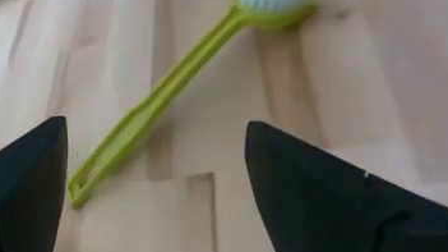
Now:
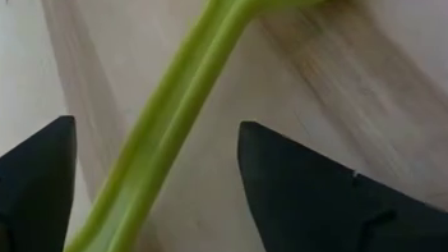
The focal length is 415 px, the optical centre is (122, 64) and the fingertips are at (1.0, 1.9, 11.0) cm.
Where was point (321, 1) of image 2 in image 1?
[279, 27]
